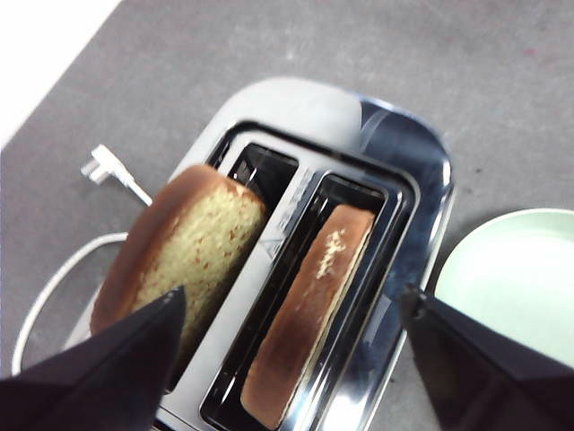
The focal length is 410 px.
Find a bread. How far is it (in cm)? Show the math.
Pixel: (291, 340)
Endpoints: (283, 302), (327, 325)
Size in pixels = sqrt((327 - 283)^2 + (325 - 302)^2) = 50 px
True size ≈ 2.0 cm
Depth = focal length * true size / size in pixels = 410 * 2.0 / 50 = 16.4 cm
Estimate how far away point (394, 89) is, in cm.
45.6
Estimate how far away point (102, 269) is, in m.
0.432
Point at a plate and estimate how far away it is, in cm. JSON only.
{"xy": [507, 276], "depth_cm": 35.7}
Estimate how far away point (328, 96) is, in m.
0.249
